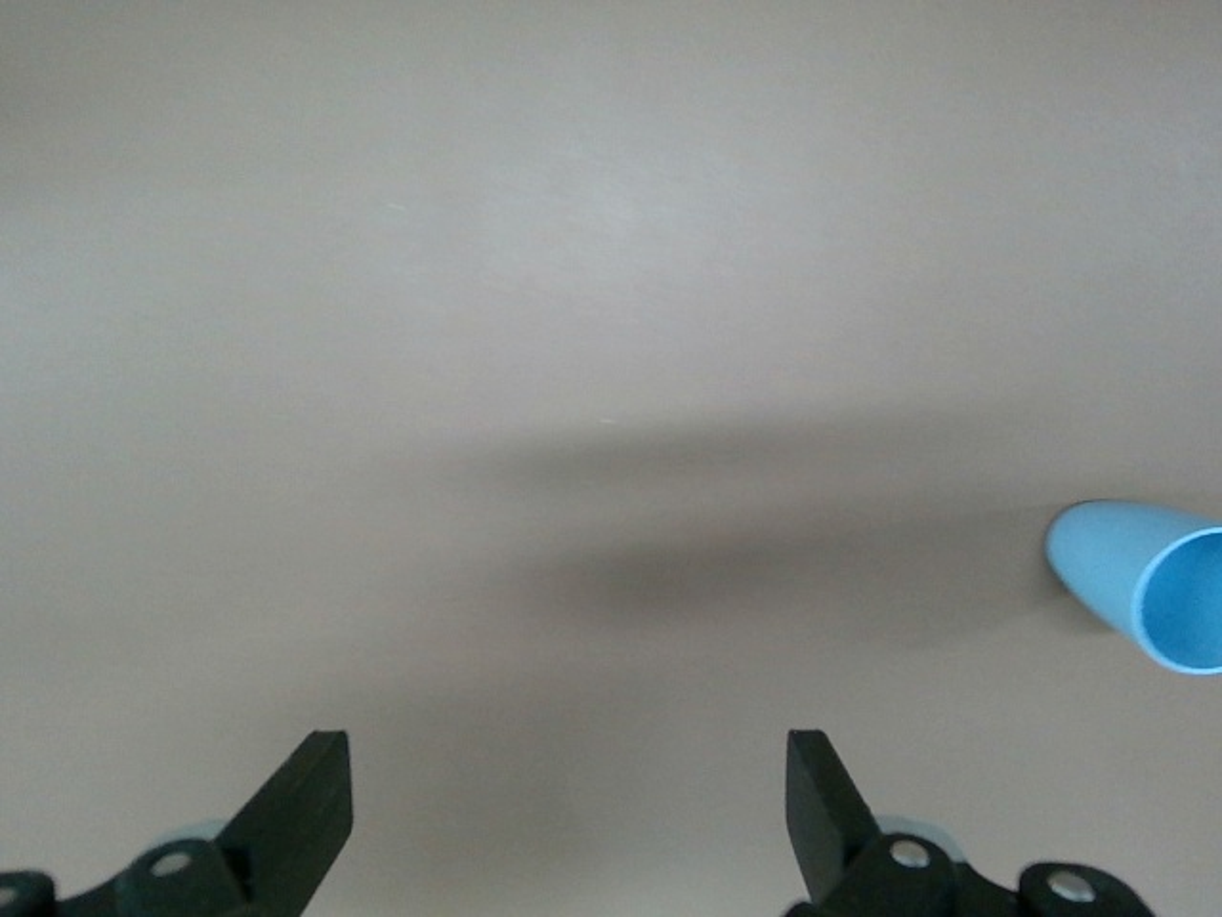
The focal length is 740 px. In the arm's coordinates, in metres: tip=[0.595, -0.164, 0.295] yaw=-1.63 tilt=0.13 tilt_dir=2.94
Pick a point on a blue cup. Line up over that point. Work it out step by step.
Blue cup: pixel (1138, 562)
Spot straight below the gripper: (609, 457)
Offset right in the picture ≈ 0.283 m
Offset up in the picture ≈ -0.045 m
Picture right, in the arm's axes = (cos(yaw), sin(yaw)) = (cos(-1.63), sin(-1.63)) = (-0.059, -0.998)
Picture up, in the arm's axes = (-sin(yaw), cos(yaw)) = (0.998, -0.059)
Move = offset right × picture right + offset up × picture up = 0.283 × (-0.059, -0.998) + (-0.045) × (0.998, -0.059) = (-0.062, -0.280) m
Goal = tip + move = (0.595, -0.164) + (-0.062, -0.280) = (0.533, -0.444) m
Distance to move = √((-0.062)² + (-0.280)²) = 0.287 m
Lined up before the move (within 0.02 m)? 0.287 ≥ 0.02, so no
